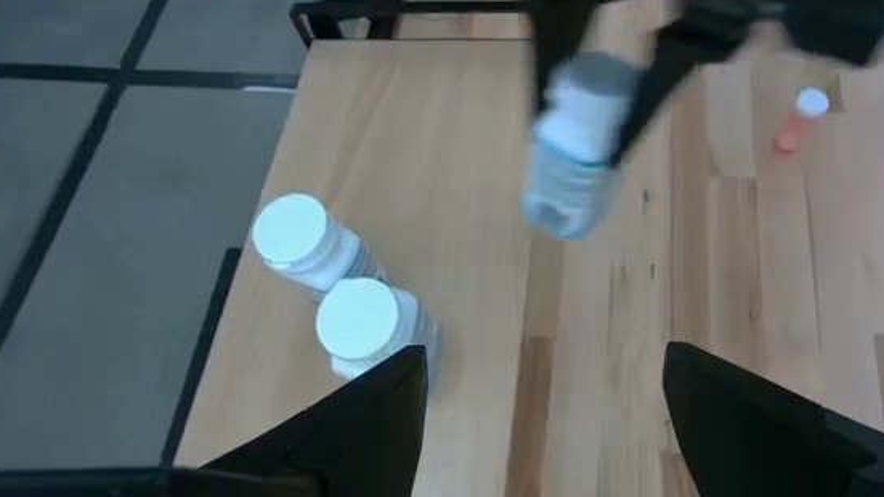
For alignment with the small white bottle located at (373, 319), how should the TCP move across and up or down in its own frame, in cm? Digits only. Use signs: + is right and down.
-6.7, 4.2
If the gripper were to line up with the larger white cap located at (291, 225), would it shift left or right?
left
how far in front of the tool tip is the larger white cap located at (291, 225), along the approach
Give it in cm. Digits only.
15.0
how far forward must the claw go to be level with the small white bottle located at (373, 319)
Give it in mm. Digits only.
117
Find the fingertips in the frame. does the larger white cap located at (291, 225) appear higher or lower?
higher
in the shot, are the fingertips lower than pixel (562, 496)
no
